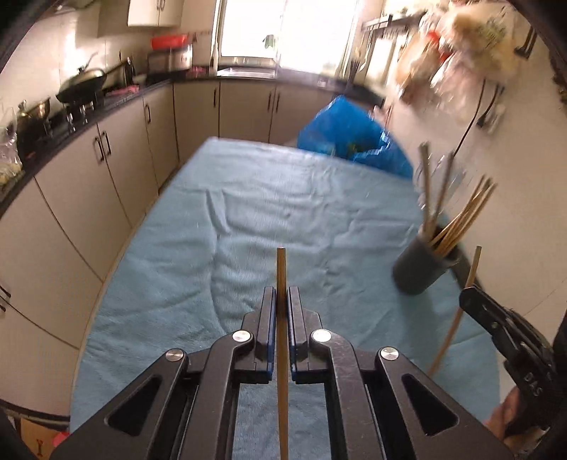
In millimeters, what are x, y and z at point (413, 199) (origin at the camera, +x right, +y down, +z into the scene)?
(359, -102, 508)

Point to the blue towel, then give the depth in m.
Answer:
(266, 219), 0.365 m

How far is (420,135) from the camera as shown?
77.0cm

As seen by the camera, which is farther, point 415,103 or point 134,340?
point 415,103

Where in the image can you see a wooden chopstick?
(281, 269)

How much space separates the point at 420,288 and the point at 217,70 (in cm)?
181.3

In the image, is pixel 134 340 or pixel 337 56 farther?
pixel 337 56

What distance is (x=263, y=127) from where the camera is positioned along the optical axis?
4.459 feet

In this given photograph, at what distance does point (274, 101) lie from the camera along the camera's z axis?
1.210 m

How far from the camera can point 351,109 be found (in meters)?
0.669

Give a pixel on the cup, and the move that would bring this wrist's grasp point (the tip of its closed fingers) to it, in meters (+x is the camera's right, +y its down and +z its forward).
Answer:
(420, 267), offset (0.203, 0.010, 0.139)

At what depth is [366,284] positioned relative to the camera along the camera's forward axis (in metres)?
0.310

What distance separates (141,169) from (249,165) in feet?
3.327

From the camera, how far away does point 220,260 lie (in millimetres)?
298

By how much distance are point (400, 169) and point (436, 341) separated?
24.30 inches

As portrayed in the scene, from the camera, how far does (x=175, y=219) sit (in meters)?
0.332

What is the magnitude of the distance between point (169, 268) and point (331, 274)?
0.234m

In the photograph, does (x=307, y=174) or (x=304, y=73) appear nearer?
(x=307, y=174)

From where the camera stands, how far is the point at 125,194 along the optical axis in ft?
3.180

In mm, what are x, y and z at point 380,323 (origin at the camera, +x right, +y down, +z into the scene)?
(140, 124, 269)
